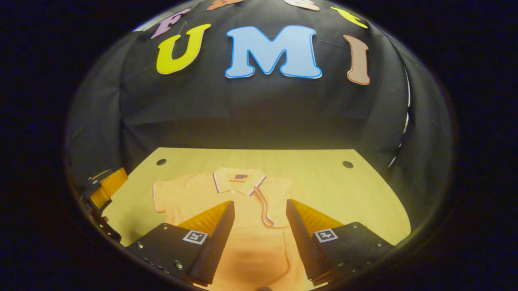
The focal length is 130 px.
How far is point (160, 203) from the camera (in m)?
0.27
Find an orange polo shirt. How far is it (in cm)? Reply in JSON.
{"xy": [261, 197], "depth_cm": 32.5}
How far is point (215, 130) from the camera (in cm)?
52.9
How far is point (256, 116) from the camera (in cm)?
49.1
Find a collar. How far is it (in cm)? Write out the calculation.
Location: (254, 174)
Edge pixels: (213, 180), (262, 182)
Apparent size = √((262 - 213)² + (182 - 180)²) = 49 px
Actual size ≈ 15.3 cm
Depth = focal length · actual size / apparent size = 130 · 15.3 / 49 = 40.6 cm
